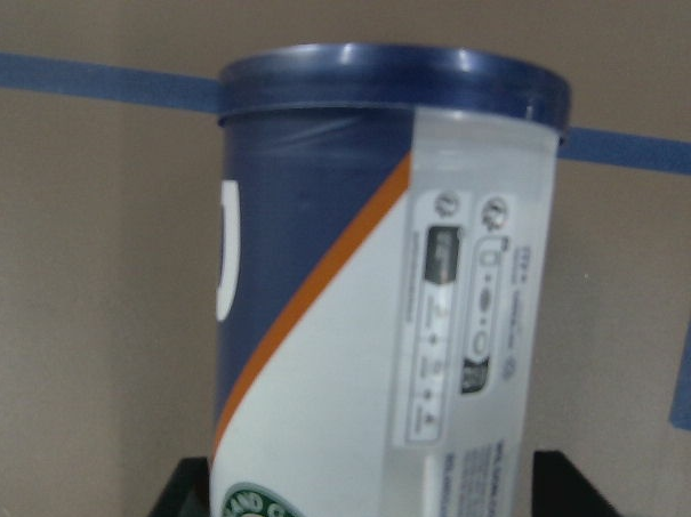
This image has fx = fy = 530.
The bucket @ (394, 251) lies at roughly 3.5 inches from the camera.
